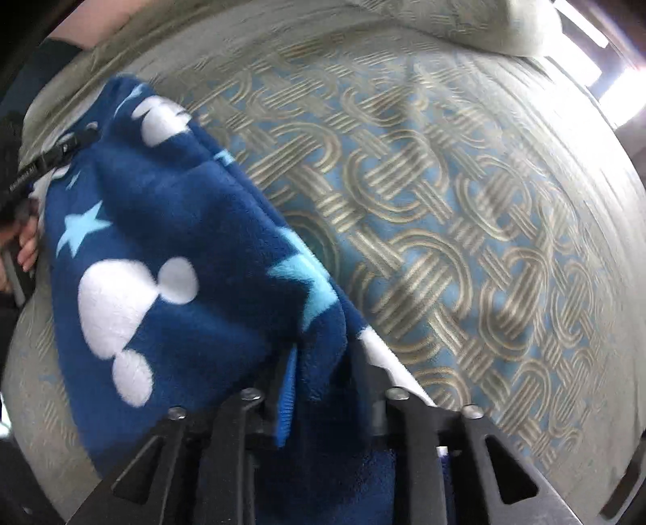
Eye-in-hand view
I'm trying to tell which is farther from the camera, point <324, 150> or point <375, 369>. Point <324, 150>
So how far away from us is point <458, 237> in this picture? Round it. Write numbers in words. Sixteen centimetres
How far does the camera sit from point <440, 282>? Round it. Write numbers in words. Fifteen centimetres
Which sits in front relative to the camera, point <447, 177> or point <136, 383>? Point <136, 383>
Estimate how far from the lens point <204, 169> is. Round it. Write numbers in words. Twelve centimetres
